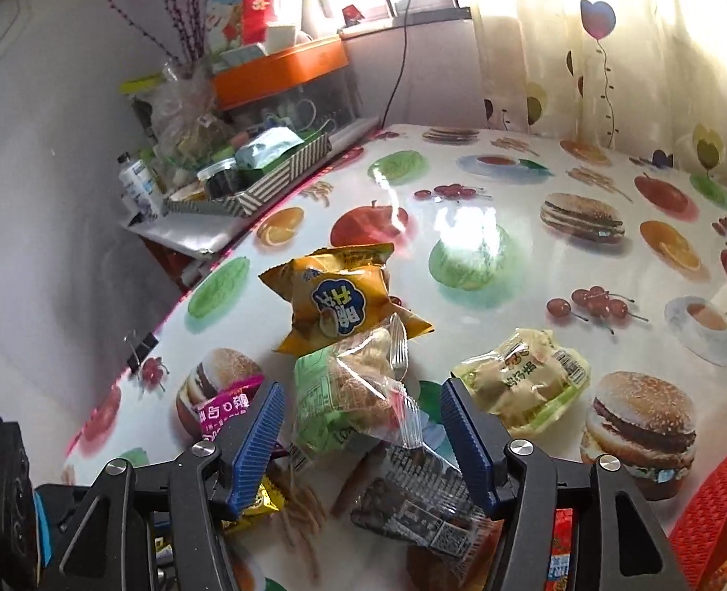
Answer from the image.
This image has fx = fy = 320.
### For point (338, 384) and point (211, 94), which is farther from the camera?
point (211, 94)

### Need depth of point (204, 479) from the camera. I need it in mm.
62

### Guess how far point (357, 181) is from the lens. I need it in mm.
397

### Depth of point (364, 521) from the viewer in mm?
136

